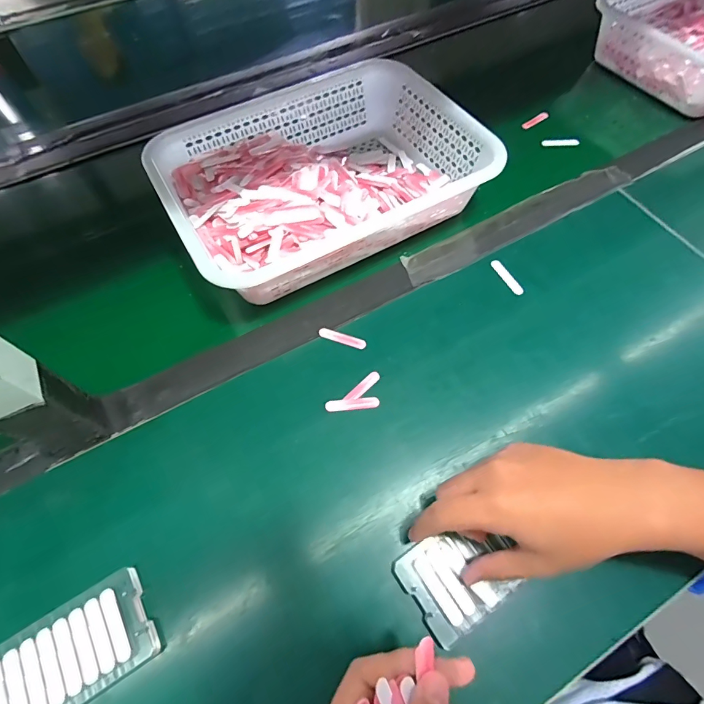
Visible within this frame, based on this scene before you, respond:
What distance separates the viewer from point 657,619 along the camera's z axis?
1.479 ft

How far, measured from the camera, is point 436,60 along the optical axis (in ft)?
3.103

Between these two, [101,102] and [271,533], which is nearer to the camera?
[271,533]

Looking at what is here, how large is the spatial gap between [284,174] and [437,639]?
1.541 feet

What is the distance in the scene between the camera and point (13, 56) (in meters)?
0.837

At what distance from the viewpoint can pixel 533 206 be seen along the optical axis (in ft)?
1.662

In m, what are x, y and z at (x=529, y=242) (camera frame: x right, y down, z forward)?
(0.212, -0.130, 0.475)

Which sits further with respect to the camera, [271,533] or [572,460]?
[271,533]

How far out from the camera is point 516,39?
780mm

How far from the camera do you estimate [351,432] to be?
37.9 cm

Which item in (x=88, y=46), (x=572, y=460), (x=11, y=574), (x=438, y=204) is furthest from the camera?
(x=88, y=46)

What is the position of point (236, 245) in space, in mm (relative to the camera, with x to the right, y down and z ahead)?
(-120, -111, 414)

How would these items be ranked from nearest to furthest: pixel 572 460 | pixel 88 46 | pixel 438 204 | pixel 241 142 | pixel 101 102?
pixel 572 460, pixel 438 204, pixel 241 142, pixel 101 102, pixel 88 46

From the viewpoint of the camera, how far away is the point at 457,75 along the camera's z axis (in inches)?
36.66

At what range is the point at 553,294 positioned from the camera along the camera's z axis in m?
0.447

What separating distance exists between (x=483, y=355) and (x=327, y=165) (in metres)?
0.290

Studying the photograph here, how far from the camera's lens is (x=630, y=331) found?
42.7 centimetres

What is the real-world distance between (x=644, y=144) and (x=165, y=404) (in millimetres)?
826

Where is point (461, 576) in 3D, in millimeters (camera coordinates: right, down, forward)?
(84, 172, 306)

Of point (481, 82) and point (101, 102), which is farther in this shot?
point (101, 102)

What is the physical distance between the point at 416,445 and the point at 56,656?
318mm

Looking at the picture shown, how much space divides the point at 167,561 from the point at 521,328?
0.401 meters
